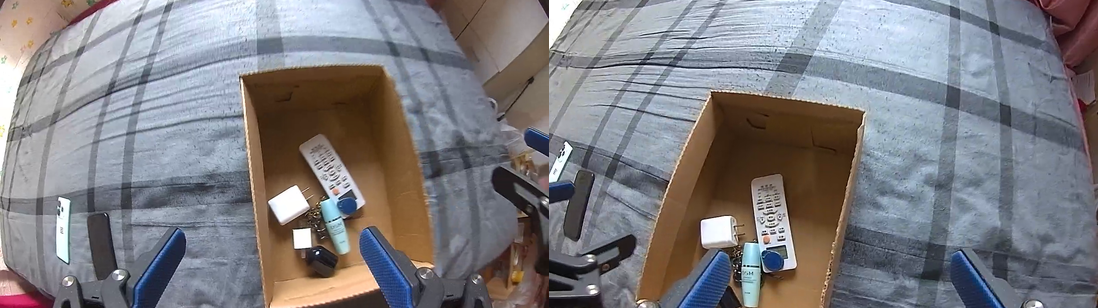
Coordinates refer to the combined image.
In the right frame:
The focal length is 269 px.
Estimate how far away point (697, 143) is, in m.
0.309
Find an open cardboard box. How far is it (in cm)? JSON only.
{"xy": [849, 185], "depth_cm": 27.1}
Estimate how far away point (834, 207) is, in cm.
37.5
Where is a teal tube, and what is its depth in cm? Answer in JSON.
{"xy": [752, 280], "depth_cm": 30.8}
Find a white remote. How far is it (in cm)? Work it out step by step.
Pixel: (772, 215)
Edges: (755, 226), (789, 221)
Size in pixels = sqrt((789 - 755)**2 + (226 - 221)**2) = 34 px
Real size ~ 4.6 cm
Depth = focal length * real size / size in pixels = 269 * 4.6 / 34 = 36.4 cm
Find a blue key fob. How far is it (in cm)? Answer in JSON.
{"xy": [772, 260], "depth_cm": 32.7}
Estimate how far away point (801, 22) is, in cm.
52.6
